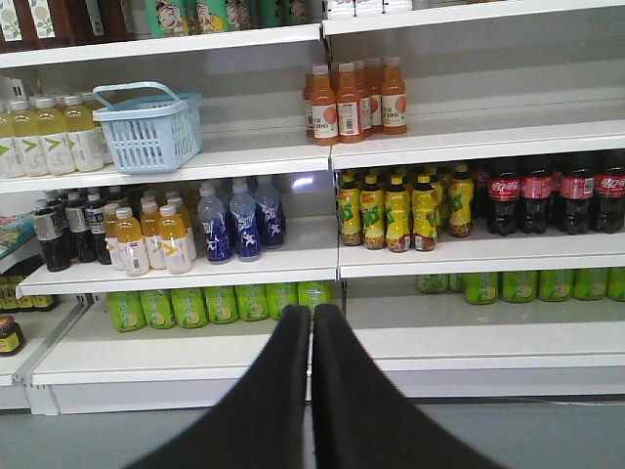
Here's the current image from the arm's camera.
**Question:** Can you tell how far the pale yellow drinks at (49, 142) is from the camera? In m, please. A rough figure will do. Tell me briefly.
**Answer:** Around 1.2 m.

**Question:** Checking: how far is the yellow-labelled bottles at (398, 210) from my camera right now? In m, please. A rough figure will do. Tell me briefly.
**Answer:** Around 1.3 m.

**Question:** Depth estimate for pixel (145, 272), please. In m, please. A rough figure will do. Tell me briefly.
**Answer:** It's roughly 1.3 m from the lens.

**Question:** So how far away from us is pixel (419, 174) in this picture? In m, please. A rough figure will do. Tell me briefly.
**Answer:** I'd estimate 1.3 m.

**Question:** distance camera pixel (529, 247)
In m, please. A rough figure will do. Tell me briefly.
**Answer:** Estimated at 1.3 m.

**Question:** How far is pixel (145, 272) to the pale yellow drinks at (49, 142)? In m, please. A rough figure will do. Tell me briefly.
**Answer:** It's about 0.4 m.

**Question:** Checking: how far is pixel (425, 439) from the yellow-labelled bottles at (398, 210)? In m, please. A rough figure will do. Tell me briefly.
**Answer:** I get 1.2 m.

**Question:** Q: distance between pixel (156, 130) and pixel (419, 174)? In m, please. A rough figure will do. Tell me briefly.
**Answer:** About 0.7 m, straight-line.

